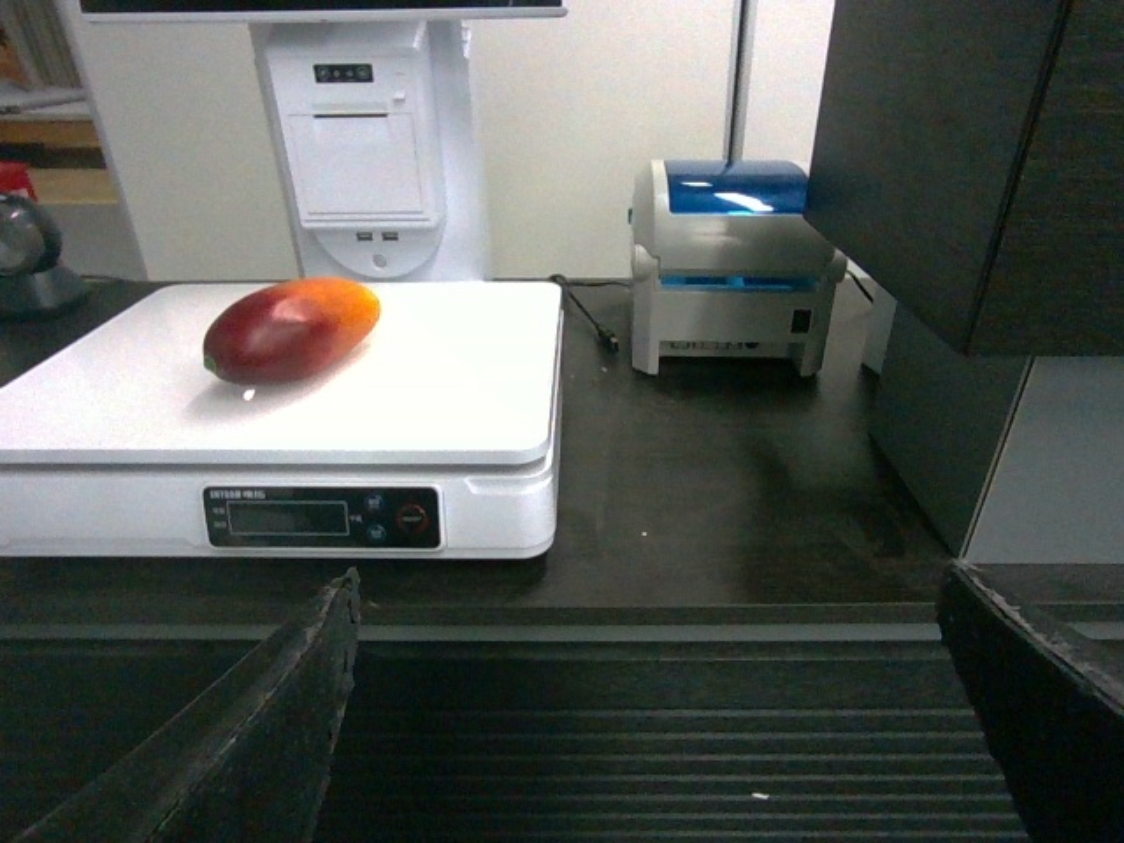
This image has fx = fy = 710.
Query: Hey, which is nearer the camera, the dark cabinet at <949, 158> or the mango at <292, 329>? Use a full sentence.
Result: Of the dark cabinet at <949, 158> and the mango at <292, 329>, the camera is closer to the dark cabinet.
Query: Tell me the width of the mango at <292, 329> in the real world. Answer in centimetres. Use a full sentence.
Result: The span of the mango at <292, 329> from edge to edge is 6.1 centimetres.
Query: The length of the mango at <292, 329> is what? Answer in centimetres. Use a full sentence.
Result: A ruler laid along the mango at <292, 329> would read about 10.9 centimetres.
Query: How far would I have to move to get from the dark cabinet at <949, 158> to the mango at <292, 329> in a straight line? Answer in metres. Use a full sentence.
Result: Between the dark cabinet at <949, 158> and the mango at <292, 329>, the distance is 0.358 metres.
